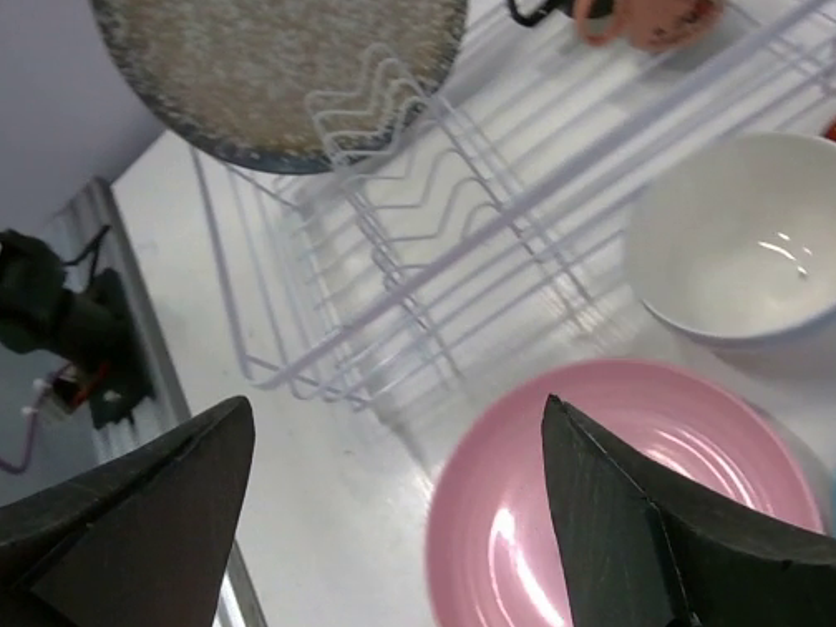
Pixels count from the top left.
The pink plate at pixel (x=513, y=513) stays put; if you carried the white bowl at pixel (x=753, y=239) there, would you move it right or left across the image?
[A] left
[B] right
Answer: [A]
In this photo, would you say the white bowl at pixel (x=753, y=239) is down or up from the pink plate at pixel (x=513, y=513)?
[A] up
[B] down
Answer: [A]
